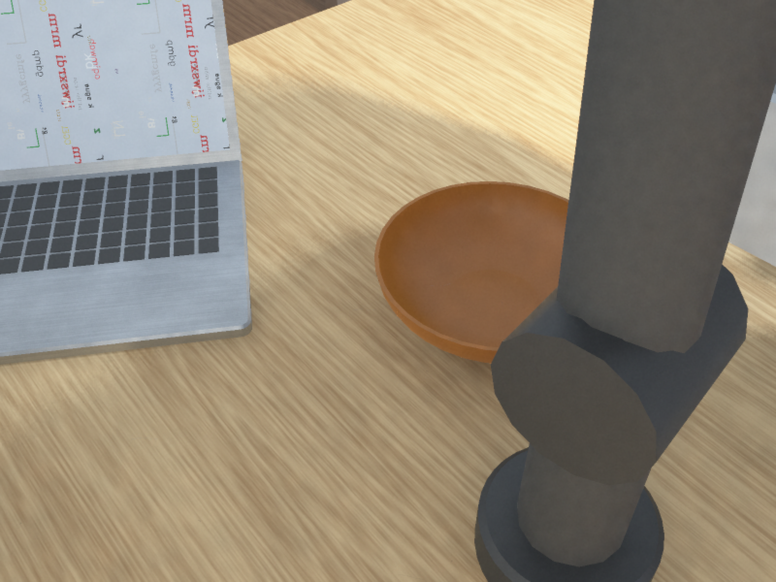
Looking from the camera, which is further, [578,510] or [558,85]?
[558,85]

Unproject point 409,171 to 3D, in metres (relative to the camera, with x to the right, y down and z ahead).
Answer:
(0.019, -0.107, 0.752)

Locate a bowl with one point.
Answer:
[471,262]

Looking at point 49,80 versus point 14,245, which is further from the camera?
point 49,80

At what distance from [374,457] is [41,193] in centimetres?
38.0

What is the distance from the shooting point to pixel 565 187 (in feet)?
2.41

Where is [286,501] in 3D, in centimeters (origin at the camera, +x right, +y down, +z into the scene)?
(-6.2, 12.8, 51.5)

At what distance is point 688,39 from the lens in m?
0.24

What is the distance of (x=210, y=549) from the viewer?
0.49 metres

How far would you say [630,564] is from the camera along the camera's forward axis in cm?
44.8

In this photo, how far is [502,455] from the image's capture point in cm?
53.8

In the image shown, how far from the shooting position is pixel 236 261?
2.132ft

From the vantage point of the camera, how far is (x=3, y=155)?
0.71m

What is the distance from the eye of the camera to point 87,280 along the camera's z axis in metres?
0.63

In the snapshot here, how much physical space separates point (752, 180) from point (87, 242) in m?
0.48

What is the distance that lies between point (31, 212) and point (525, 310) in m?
0.41

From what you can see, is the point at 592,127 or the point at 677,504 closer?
the point at 592,127

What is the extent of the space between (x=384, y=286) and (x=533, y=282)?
0.13m
